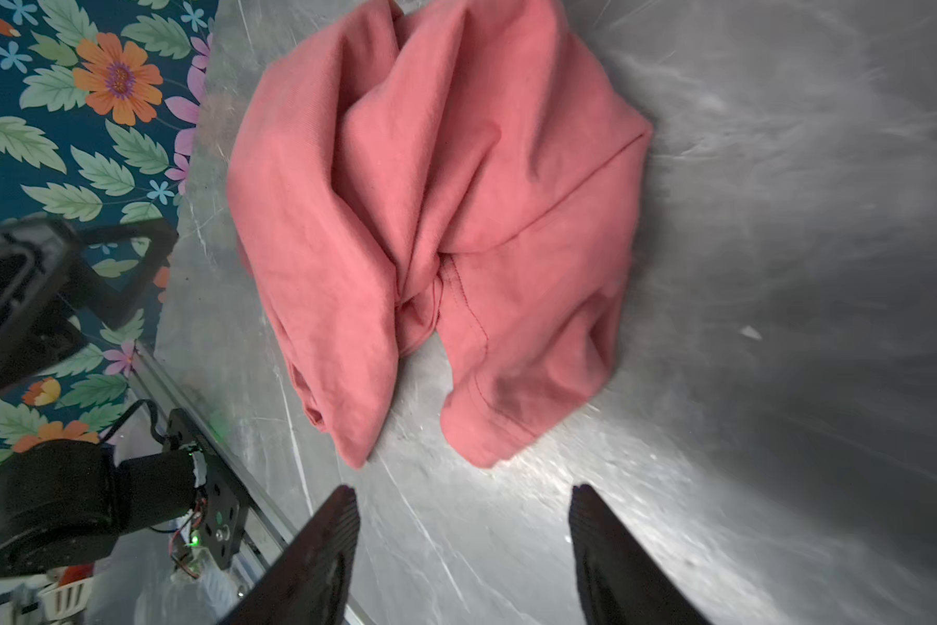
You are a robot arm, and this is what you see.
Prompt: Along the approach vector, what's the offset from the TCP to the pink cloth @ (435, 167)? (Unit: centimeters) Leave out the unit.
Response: 12.0

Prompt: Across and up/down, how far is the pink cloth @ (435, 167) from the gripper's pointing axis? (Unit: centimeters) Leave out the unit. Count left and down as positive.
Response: 1.0, -6.5

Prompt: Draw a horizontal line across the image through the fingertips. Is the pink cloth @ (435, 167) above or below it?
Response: above

